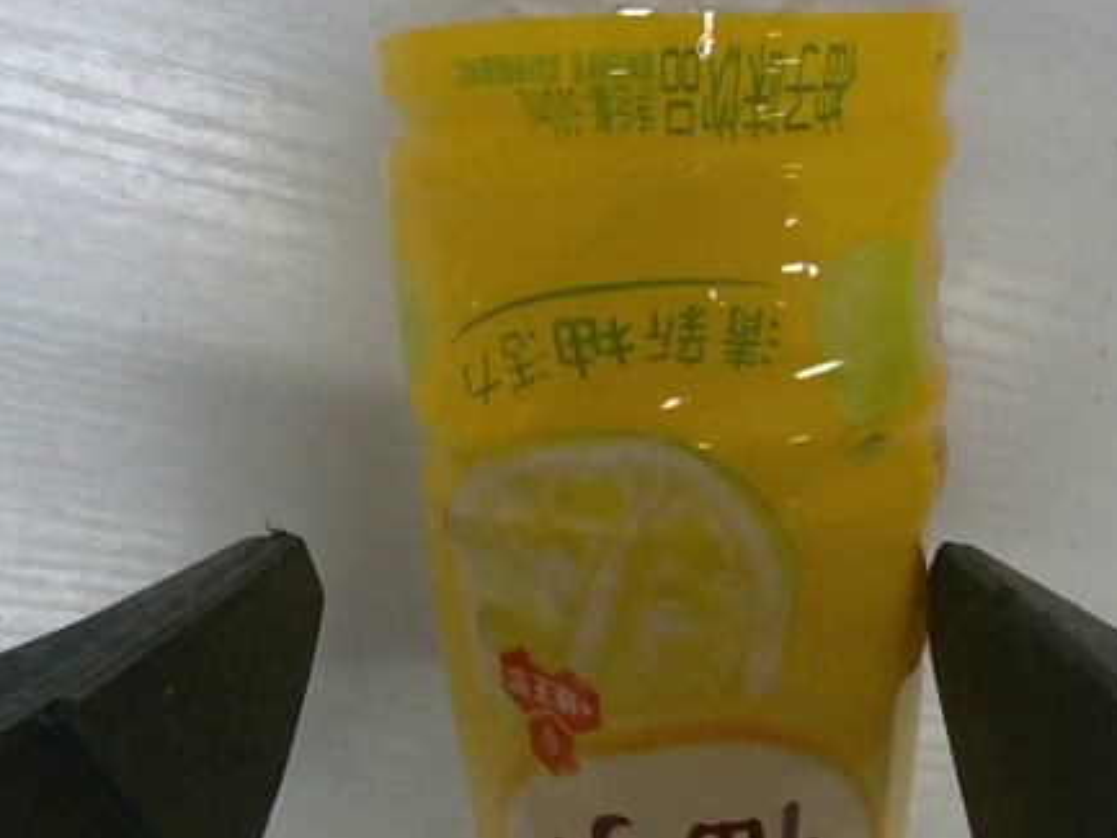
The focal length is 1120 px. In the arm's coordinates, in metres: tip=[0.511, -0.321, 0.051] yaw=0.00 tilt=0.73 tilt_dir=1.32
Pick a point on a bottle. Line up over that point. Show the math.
Bottle: pixel (664, 166)
Spot straight below the gripper: (616, 562)
Error right in the picture ≈ 0.000 m
Error up in the picture ≈ 0.051 m
Picture right, in the arm's axes = (cos(yaw), sin(yaw)) = (cos(0.00), sin(0.00)) = (1.000, 0.000)
Picture up, in the arm's axes = (-sin(yaw), cos(yaw)) = (0.000, 1.000)
Move = error right · picture right + error up · picture up = 0.000 · (1.000, 0.000) + 0.051 · (0.000, 1.000) = (0.000, 0.051) m
Goal = tip + move = (0.511, -0.321) + (0.000, 0.051) = (0.511, -0.270) m
Distance to move = √(0.000² + 0.051²) = 0.051 m
Lined up to begin with (within 0.02 m)? 0.051 ≥ 0.02, so no
